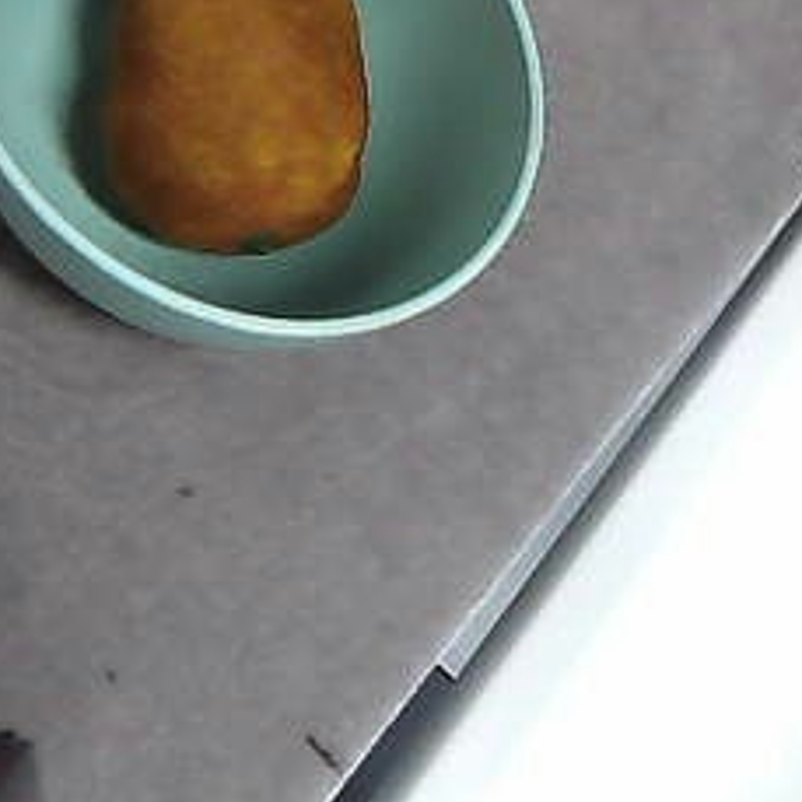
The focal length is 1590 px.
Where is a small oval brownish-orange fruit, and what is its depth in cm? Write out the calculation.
Location: (232, 85)
Edges: (103, 87), (365, 87)
Size in pixels = 365 - 103 = 262 px
Physical size: about 5.3 cm
Depth = focal length * physical size / size in pixels = 1590 * 5.3 / 262 = 32.2 cm
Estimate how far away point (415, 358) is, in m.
0.362
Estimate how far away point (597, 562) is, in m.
0.367
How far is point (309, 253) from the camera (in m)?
0.339
